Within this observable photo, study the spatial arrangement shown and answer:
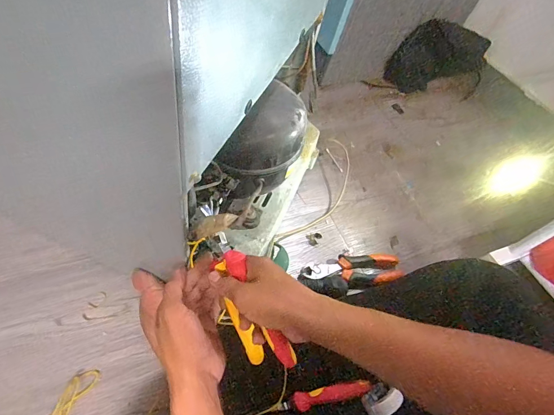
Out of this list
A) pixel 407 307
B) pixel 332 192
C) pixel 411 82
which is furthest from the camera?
pixel 411 82

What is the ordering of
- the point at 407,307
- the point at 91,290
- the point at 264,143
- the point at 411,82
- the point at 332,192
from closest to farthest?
the point at 264,143 → the point at 91,290 → the point at 407,307 → the point at 332,192 → the point at 411,82

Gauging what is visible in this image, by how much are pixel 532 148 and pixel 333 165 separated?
62.9 centimetres

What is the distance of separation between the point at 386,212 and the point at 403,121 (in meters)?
0.324

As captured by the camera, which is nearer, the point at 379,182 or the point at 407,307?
the point at 407,307

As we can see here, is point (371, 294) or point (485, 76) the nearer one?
point (371, 294)

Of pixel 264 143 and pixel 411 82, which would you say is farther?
pixel 411 82

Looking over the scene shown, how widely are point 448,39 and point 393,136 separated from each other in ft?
1.077

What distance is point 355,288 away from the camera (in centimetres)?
60.7

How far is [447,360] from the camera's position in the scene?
329mm

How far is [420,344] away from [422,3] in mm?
844

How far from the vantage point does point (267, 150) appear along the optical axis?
481mm

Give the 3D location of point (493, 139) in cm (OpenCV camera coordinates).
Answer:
(62.4, -20.1, 106.0)

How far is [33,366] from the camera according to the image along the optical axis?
490 mm

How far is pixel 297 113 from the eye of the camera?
18.99 inches

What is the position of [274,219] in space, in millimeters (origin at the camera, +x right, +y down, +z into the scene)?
(-6, 20, 591)

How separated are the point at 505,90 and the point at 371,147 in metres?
0.462

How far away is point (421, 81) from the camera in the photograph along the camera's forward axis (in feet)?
3.222

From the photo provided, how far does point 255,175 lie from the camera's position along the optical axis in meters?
0.497

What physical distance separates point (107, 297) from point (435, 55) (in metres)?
1.004

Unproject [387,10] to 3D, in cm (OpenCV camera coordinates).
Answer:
(26.0, -47.1, 82.6)

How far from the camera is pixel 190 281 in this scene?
40.5 centimetres

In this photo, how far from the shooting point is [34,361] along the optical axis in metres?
0.492
